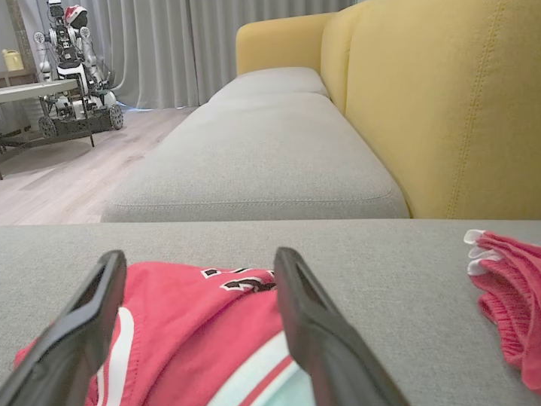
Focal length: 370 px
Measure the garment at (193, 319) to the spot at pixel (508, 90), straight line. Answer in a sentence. The vector from the garment at (193, 319) to the spot at pixel (508, 90) has a length of 0.500 m.
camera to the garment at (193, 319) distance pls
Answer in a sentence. The depth of the garment at (193, 319) is 0.194 m.
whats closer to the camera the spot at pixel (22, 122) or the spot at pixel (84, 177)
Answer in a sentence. Of the spot at pixel (84, 177) and the spot at pixel (22, 122), the one nearer the lens is the spot at pixel (84, 177).
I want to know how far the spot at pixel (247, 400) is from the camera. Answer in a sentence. The camera is separated from the spot at pixel (247, 400) by 0.175 m.
